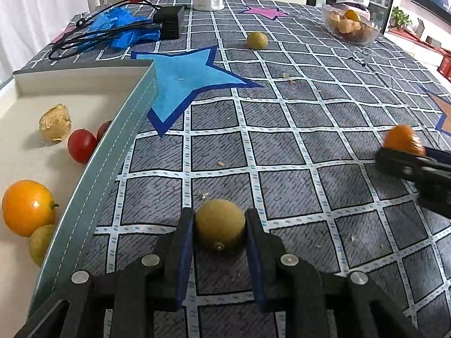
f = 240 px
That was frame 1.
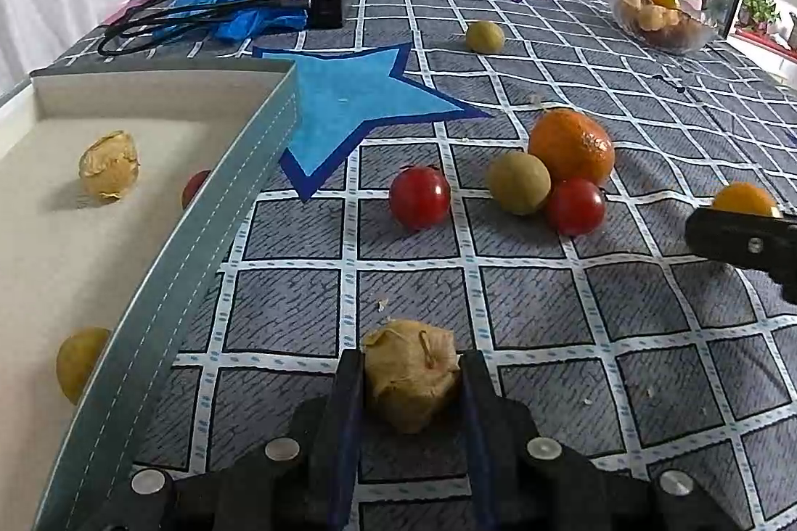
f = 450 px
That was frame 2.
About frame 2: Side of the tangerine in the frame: right.
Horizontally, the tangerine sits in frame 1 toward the left.
